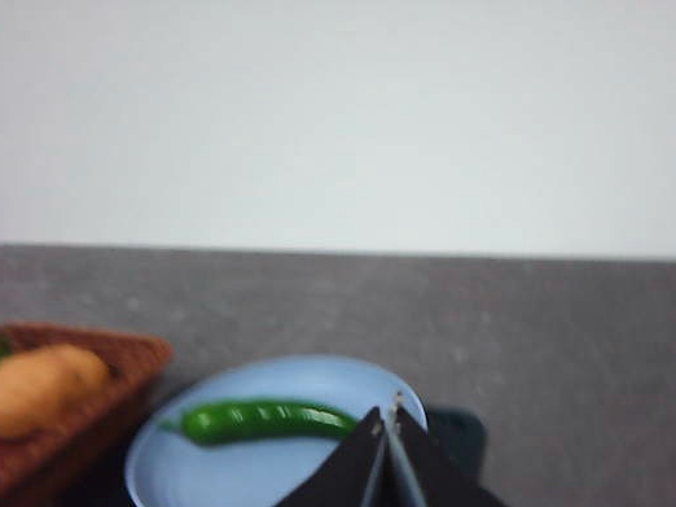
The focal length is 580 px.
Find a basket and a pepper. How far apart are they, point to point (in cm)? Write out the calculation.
Basket: at (53, 442), depth ≈ 35.8 cm
Pepper: at (267, 420), depth ≈ 41.9 cm
Offset across the image ≈ 11.7 cm
Depth offset = 41.9 - 35.8 = 6.1 cm
Total distance = √(offset across the image² + depth offset²) = √(11.7² + 6.1²) = 13.2 cm
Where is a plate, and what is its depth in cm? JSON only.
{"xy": [223, 486], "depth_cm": 39.1}
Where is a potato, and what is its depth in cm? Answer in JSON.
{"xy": [34, 387], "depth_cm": 41.8}
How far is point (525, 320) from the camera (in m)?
0.594
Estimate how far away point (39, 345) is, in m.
0.504
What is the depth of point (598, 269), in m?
0.705
